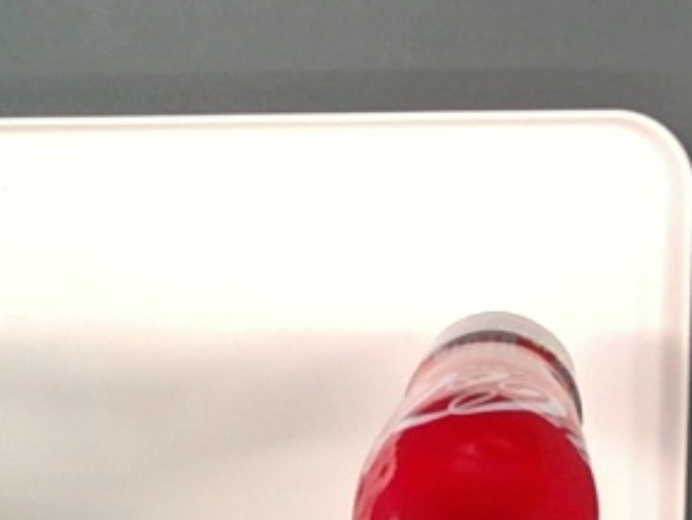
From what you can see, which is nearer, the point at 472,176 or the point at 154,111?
the point at 472,176

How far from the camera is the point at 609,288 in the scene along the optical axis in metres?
0.410

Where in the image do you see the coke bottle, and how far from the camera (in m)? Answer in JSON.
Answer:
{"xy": [475, 485], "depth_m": 0.161}

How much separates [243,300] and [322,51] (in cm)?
12.1

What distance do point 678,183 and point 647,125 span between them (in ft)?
0.096

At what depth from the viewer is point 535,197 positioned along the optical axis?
0.412m

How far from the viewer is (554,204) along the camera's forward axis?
16.17 inches

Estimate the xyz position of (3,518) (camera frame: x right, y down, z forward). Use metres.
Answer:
(-0.171, 0.132, 0.493)

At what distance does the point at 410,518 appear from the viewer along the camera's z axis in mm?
158

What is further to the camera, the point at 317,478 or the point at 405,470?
the point at 317,478

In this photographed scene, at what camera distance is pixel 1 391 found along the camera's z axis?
0.482 metres

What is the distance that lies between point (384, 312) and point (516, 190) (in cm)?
8.4

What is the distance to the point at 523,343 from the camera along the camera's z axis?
25.0cm

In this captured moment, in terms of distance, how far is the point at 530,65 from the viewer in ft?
1.332

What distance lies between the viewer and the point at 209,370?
1.502 feet

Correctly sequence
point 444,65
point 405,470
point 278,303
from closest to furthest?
point 405,470, point 444,65, point 278,303

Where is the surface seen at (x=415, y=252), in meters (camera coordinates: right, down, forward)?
(0.033, -0.003, 0.428)

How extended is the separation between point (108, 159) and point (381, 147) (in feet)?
0.419
